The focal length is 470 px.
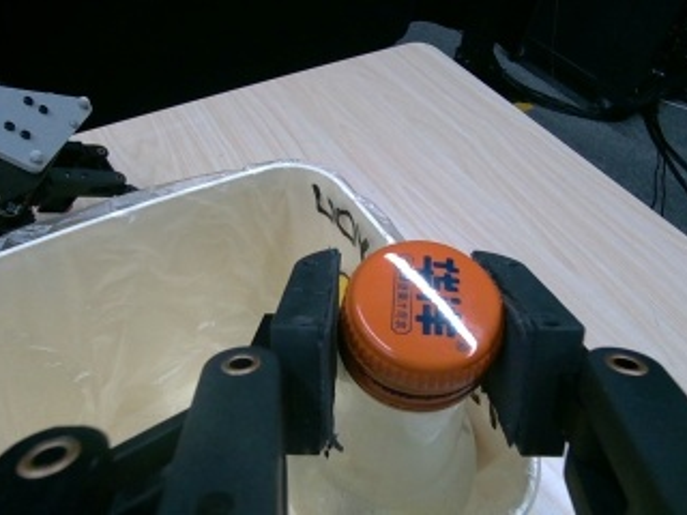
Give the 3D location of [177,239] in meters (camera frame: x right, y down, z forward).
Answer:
(-0.071, -0.008, 0.202)

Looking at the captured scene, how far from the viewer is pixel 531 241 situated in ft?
1.202

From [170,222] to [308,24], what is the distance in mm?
1226

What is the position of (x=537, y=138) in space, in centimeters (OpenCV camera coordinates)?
(19.1, -11.7, 44.8)

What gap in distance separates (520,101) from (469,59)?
230 millimetres

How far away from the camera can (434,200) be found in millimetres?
390

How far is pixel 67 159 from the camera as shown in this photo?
0.302 meters

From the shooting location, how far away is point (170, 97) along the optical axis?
3.892 ft

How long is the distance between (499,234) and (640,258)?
0.376 feet

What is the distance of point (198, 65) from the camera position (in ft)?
3.818

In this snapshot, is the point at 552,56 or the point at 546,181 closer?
the point at 546,181

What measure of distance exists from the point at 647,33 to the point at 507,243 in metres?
1.370

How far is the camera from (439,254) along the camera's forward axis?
0.089 metres

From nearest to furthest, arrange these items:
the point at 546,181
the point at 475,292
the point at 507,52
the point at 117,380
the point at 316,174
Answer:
the point at 475,292, the point at 316,174, the point at 117,380, the point at 546,181, the point at 507,52

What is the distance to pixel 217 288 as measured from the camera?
0.759 ft

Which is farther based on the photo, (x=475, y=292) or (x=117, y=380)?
(x=117, y=380)

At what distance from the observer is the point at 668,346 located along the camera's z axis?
31.2 centimetres
